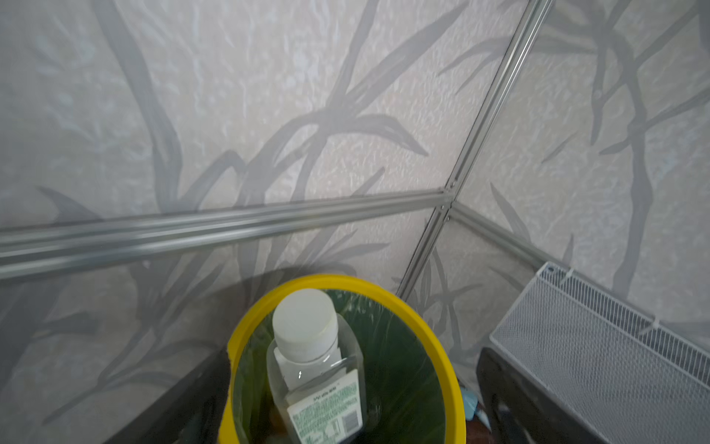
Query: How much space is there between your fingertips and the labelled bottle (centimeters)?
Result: 10.2
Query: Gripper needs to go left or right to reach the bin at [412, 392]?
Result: right
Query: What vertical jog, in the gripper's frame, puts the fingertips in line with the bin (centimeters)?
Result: 27.5 down
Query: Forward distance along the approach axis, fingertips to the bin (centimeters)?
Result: 15.3
